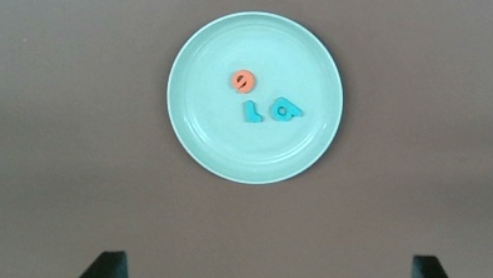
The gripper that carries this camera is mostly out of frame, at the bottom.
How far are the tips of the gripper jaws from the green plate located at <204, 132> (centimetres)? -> roughly 42.1 cm
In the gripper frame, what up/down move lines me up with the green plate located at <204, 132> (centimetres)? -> 3.7 cm down
